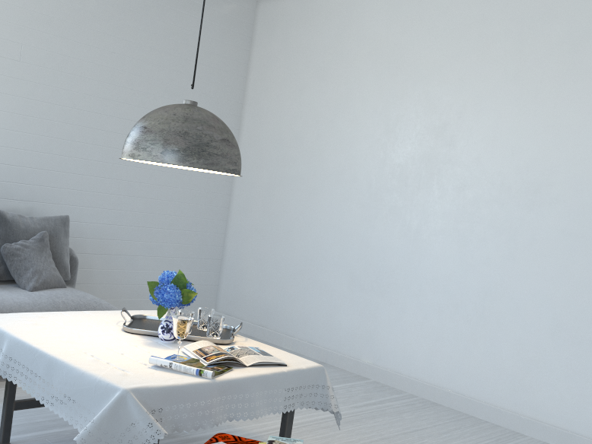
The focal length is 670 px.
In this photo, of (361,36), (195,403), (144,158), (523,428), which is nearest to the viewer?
(195,403)

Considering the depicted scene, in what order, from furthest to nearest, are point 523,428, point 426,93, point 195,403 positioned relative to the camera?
point 426,93
point 523,428
point 195,403

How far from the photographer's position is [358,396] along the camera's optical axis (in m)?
5.44

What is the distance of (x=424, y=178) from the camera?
5.84 m

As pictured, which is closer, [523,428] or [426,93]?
[523,428]

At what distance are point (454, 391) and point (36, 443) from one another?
10.7 ft

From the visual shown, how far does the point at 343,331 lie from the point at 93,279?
2470mm

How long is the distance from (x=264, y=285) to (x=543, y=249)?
3.09 metres

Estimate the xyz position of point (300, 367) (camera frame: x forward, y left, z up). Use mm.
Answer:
(3218, -20, -697)

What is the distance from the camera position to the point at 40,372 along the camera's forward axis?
293 cm

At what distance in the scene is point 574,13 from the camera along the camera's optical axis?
5014 millimetres

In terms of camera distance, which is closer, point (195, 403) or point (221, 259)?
point (195, 403)

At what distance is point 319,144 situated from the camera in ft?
22.1

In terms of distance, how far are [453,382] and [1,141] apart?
4311 mm

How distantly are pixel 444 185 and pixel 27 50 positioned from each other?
3762 millimetres

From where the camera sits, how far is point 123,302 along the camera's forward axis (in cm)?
686

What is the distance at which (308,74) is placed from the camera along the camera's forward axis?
6.93 meters

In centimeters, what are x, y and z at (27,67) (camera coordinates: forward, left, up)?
(592, 231, 133)

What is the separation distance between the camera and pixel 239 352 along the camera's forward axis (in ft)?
10.8

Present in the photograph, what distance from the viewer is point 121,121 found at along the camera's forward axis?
6.61 meters

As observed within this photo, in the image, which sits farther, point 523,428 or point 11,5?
point 11,5

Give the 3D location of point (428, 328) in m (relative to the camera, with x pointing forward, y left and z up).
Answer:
(5.70, -1.13, -0.91)

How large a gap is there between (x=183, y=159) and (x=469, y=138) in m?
3.19
